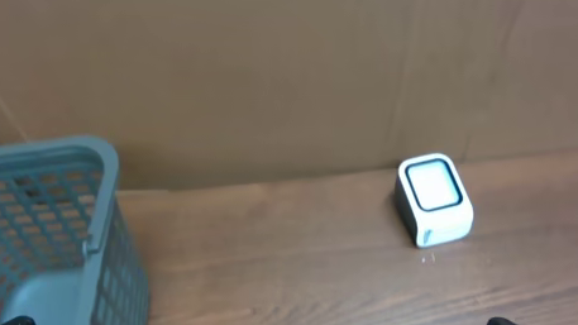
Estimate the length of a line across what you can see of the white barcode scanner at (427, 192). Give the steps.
Actual size: about 14.1 cm
Endpoints: (413, 158), (449, 240)
Size in the image = sqrt((449 - 413)^2 + (240 - 158)^2) = 90 px
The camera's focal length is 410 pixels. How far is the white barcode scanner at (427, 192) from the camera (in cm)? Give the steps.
Depth = focal length * actual size / size in the image = 410 * 14.1 / 90 = 64.2 cm
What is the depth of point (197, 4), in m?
0.548
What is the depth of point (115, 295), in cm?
46.5
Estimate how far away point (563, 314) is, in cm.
56.5
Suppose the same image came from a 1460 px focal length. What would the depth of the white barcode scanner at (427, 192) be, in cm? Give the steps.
Depth = focal length * actual size / size in the image = 1460 * 14.1 / 90 = 228.7 cm
